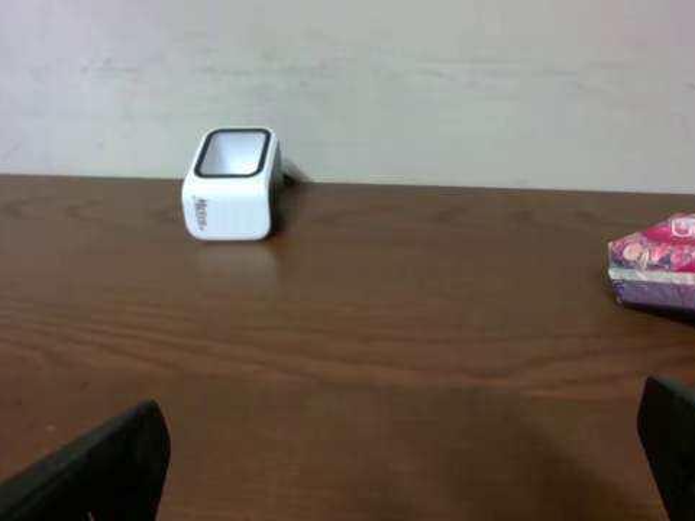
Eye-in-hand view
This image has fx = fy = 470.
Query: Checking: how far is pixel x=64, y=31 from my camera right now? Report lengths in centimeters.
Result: 56.8 centimeters.
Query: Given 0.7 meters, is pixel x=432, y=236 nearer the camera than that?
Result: Yes.
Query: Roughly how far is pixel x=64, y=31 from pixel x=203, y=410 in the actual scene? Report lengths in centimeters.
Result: 50.2 centimeters.
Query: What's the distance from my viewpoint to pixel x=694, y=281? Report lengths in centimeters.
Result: 29.6 centimeters.
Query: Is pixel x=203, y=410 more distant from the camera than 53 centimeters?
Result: No.
